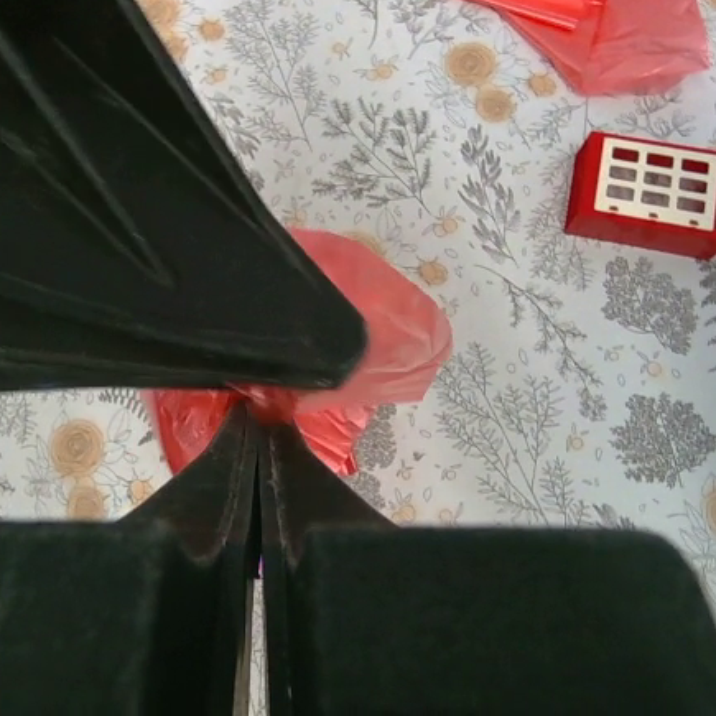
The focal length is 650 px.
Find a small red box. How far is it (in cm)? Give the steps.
Position in the image: (644, 193)
Endpoints: (649, 247), (666, 143)
Size in the image = √((666 - 649)² + (247 - 143)²) = 105 px
Physical size ≈ 6.9 cm
Depth = focal length × physical size / size in the image = 650 × 6.9 / 105 = 42.7 cm
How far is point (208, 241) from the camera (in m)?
0.101
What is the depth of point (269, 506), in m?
0.086
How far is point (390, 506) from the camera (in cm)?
41.6
